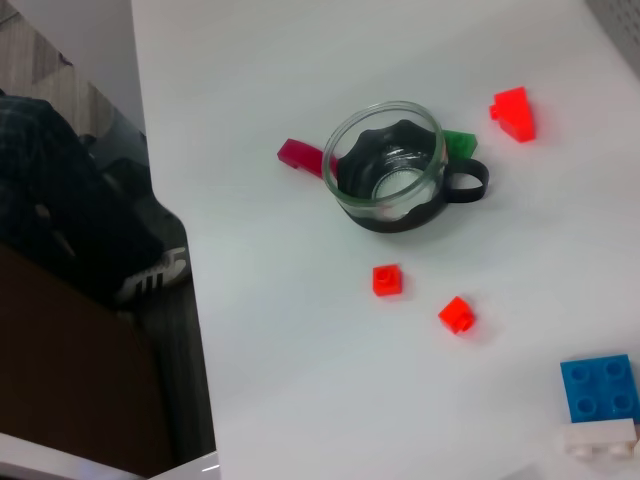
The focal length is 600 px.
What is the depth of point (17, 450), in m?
0.812
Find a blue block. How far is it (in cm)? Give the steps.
Pixel: (598, 384)
Opposite edges: (596, 358), (604, 419)
Span in the image = √((604 - 596)² + (419 - 358)²) = 62 px
Physical span ≈ 2.9 cm
Depth = focal length · physical span / span in the image = 600 · 2.9 / 62 = 28.1 cm
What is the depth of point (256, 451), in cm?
35.0
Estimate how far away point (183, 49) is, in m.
0.579
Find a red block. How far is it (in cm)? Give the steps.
Pixel: (512, 110)
Opposite edges: (504, 92), (519, 141)
Span in the image = √((519 - 504)² + (141 - 92)²) = 51 px
Physical span ≈ 3.4 cm
Depth = focal length · physical span / span in the image = 600 · 3.4 / 51 = 40.0 cm
